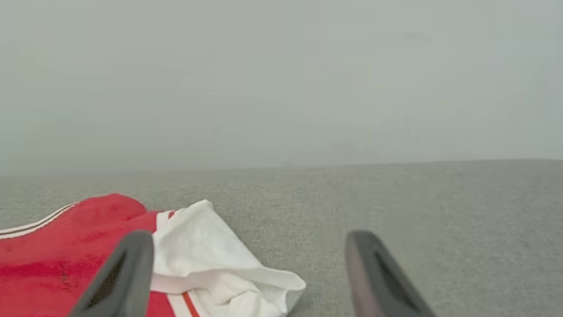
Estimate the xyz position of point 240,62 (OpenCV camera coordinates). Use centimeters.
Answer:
(-4.8, -10.9, 57.1)

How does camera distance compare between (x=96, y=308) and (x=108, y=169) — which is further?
(x=108, y=169)

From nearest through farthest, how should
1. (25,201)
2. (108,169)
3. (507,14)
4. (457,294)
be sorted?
1. (457,294)
2. (25,201)
3. (507,14)
4. (108,169)

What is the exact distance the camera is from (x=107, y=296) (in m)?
0.08

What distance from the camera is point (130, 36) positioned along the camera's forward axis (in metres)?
0.56

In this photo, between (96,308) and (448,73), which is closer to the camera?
(96,308)

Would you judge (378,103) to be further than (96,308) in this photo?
Yes

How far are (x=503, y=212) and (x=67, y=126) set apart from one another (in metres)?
0.51

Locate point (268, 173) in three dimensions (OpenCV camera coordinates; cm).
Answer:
(-1.2, 1.4, 42.6)

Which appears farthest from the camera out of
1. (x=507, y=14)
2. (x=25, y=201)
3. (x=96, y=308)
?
(x=507, y=14)

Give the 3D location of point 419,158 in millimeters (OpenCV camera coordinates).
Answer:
(171, 2, 619)

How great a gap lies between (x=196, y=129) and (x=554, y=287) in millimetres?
433

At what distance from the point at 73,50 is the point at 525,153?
556 mm

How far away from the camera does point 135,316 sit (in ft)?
0.28

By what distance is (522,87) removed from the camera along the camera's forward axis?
579 mm

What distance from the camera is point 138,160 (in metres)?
0.63

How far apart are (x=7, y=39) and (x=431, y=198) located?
0.51 metres

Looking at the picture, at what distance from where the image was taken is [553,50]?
56.1 centimetres

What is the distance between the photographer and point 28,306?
250 mm

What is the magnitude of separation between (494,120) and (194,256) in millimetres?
451

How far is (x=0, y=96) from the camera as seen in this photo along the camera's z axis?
59.1 centimetres

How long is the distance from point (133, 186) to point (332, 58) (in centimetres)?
27.9

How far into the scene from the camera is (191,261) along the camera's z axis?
27.2cm
